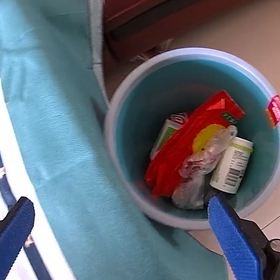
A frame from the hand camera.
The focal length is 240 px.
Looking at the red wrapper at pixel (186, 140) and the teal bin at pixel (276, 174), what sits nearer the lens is the teal bin.
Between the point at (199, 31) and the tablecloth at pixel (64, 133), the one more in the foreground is the tablecloth at pixel (64, 133).
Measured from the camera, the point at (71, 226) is 21.6 cm away.
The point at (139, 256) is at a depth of 19.6 cm.
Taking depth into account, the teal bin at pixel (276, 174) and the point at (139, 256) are 17.6 cm apart.
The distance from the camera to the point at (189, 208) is 37.5 cm.
